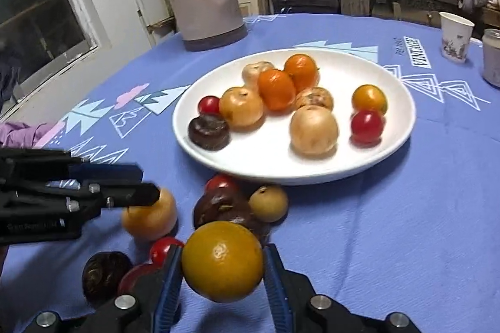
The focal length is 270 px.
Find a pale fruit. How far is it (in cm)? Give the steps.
Location: (152, 222)
Endpoints: (127, 232), (175, 204)
Apparent span = sqrt((175 - 127)^2 + (232 - 204)^2) = 56 px
Physical span ≈ 4.3 cm
Distance = focal length * physical span / apparent span = 270 * 4.3 / 56 = 20.7 cm
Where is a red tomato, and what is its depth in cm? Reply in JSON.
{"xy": [366, 122], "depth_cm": 20.2}
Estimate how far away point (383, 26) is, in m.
0.456
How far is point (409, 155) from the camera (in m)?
0.201
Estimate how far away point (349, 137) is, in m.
0.231
